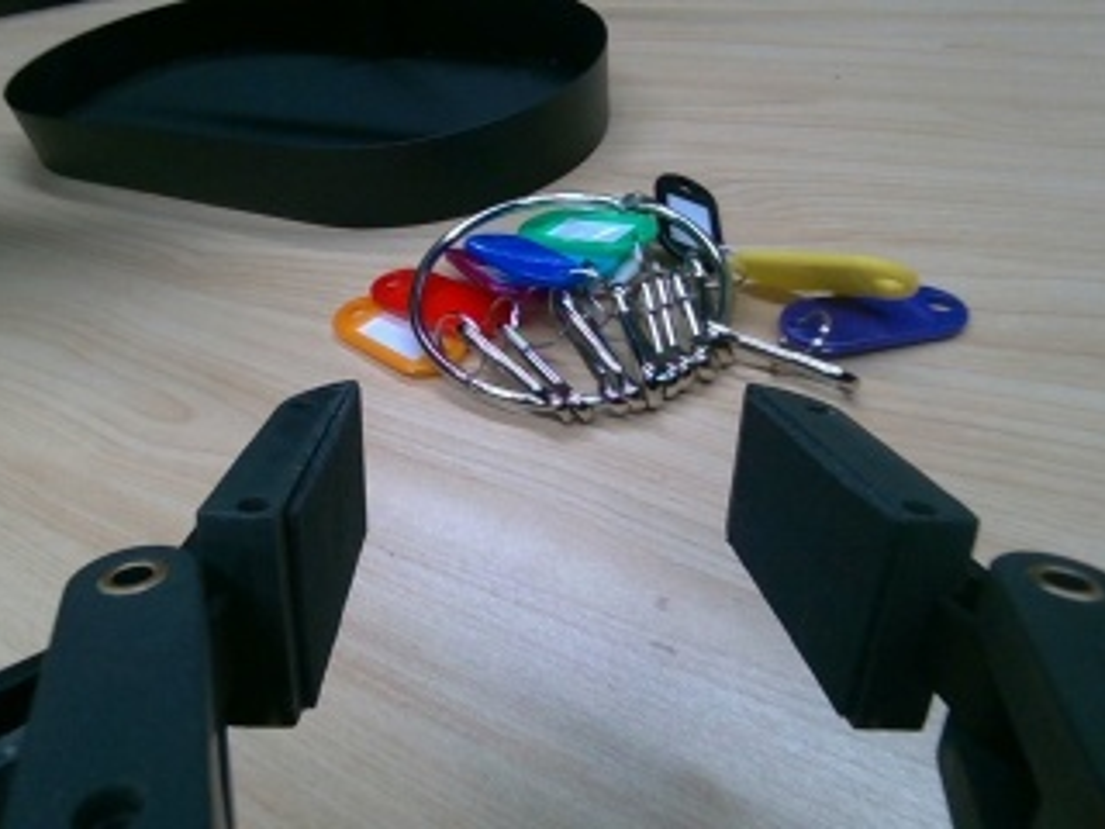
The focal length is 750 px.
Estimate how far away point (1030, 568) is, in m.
0.067
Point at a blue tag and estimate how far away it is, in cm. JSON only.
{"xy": [833, 326], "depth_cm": 18.7}
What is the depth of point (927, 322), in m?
0.186
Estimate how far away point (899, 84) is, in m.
0.292
